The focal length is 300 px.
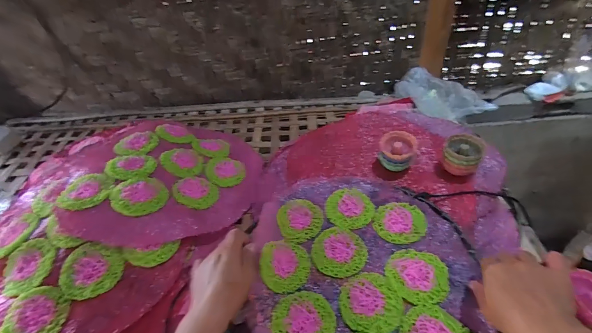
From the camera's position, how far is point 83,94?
1034 millimetres

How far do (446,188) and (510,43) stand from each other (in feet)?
2.46

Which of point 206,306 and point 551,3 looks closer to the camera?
point 206,306

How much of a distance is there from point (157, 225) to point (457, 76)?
3.390ft

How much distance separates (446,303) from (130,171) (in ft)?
1.74

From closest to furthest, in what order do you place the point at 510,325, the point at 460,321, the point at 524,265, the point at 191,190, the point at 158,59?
the point at 510,325, the point at 524,265, the point at 460,321, the point at 191,190, the point at 158,59

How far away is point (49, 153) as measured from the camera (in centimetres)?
73.5

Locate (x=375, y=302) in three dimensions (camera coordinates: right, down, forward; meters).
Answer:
(0.102, 0.176, 0.386)

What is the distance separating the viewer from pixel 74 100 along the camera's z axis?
1036 millimetres

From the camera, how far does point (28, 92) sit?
103.4cm

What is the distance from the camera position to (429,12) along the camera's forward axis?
86.6 cm

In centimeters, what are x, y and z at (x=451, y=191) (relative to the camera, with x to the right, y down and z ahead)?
(26.6, 4.3, 50.9)

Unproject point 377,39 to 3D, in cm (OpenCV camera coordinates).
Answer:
(25.5, -39.7, 93.0)

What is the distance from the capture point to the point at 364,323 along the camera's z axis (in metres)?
0.37

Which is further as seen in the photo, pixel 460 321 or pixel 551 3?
pixel 551 3

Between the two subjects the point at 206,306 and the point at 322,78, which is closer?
the point at 206,306

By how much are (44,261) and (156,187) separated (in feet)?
0.58

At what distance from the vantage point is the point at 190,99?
108.0cm

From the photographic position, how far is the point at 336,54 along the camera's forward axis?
37.93 inches

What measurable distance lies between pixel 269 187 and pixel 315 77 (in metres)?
0.59

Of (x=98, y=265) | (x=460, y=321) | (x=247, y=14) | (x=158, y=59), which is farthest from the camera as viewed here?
(x=158, y=59)

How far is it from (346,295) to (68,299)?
1.249ft

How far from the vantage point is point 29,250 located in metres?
0.43
